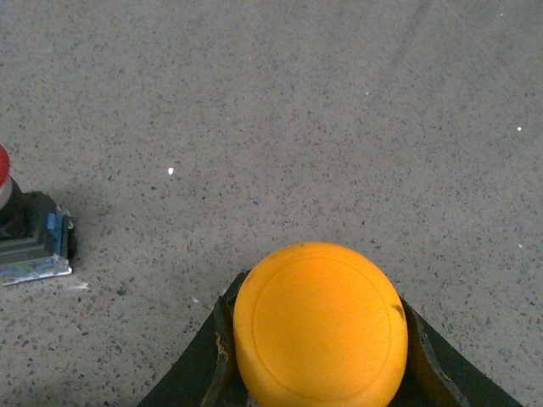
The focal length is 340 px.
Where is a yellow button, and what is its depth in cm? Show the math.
Location: (321, 326)
Edges: (233, 324), (406, 324)
Size in the image = 406 − 233 = 173 px
Actual size ≈ 3.7 cm
Depth = focal length × actual size / size in the image = 340 × 3.7 / 173 = 7.3 cm
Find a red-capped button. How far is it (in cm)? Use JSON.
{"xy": [26, 233], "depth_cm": 13.8}
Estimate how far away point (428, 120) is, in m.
0.284
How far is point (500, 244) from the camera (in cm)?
22.2
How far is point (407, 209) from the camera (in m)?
0.227
